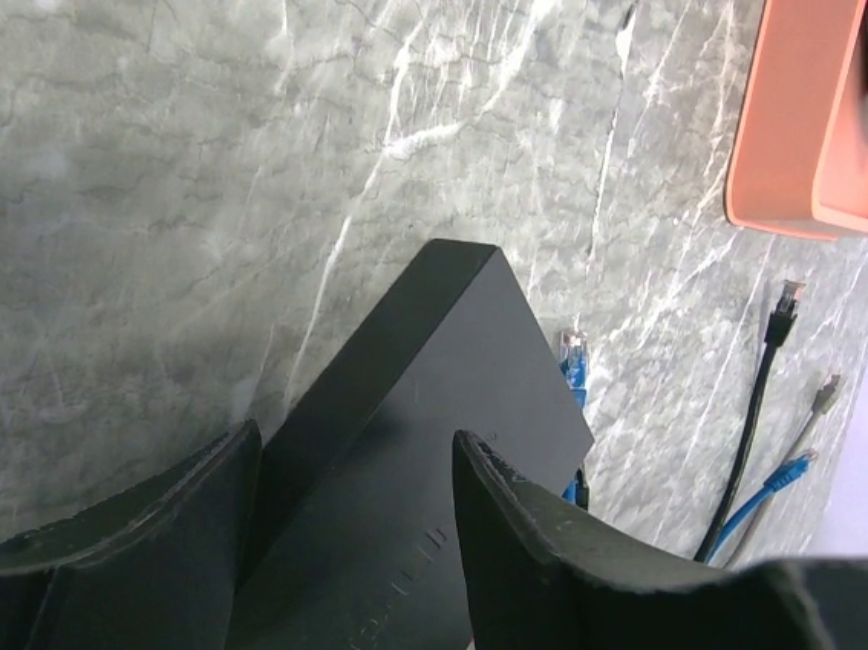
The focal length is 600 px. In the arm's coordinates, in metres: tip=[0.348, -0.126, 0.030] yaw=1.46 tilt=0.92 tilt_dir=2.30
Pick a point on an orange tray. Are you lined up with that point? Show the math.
Orange tray: at (798, 169)
Spot straight below the gripper: (352, 442)
Error right in the image ≈ 0.255 m
Error up in the image ≈ 0.081 m
Image right, in the arm's axes = (cos(yaw), sin(yaw)) = (cos(1.46), sin(1.46)) = (0.111, 0.994)
Image up, in the arm's axes = (-sin(yaw), cos(yaw)) = (-0.994, 0.111)
Move = error right × image right + error up × image up = 0.255 × (0.111, 0.994) + 0.081 × (-0.994, 0.111) = (-0.052, 0.262) m
Goal = tip + move = (0.348, -0.126) + (-0.052, 0.262) = (0.296, 0.136) m
Distance to move = √((-0.052)² + 0.262²) = 0.267 m
Lined up (within 0.02 m)? 0.267 ≥ 0.02, so no
